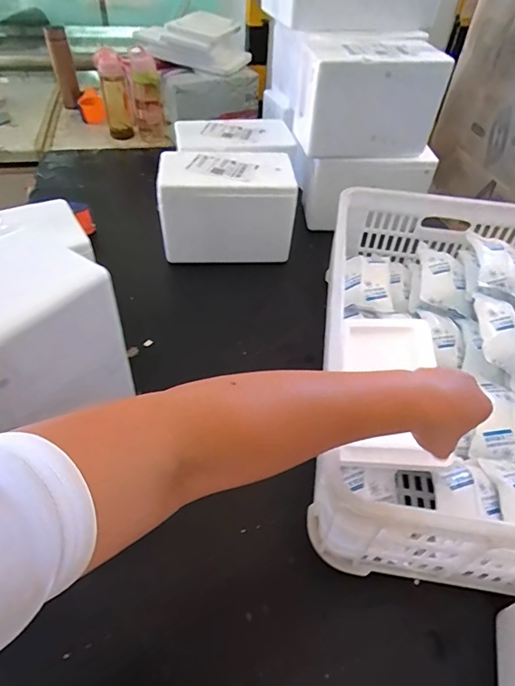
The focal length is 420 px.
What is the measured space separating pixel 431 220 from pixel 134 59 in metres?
0.975

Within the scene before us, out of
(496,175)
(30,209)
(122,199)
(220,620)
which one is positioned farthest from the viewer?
(496,175)

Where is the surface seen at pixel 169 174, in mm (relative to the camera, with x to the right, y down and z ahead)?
(-159, -307, 770)

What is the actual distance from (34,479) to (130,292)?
743mm

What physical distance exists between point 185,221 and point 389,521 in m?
0.613

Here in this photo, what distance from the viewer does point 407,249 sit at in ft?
2.690

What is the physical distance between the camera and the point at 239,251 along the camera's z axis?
0.863m

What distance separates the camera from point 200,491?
0.257 meters

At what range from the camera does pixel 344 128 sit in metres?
0.802

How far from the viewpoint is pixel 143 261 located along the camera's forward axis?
34.01 inches

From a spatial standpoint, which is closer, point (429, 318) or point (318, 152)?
point (429, 318)

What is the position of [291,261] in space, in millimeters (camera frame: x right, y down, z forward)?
(70, -170, 884)

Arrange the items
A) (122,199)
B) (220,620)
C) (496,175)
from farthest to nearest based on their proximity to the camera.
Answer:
(496,175)
(122,199)
(220,620)

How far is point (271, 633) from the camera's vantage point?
0.454m

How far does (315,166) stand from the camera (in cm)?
85.8

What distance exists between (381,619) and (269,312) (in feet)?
1.995

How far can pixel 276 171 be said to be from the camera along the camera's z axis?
31.56 inches

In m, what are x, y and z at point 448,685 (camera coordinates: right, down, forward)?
(0.190, 0.341, 0.422)

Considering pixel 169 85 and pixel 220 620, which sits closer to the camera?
pixel 220 620

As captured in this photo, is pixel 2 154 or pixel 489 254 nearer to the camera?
pixel 489 254

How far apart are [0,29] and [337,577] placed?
2363 millimetres

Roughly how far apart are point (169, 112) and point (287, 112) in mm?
347

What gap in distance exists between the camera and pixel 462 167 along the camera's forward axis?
1.490 m
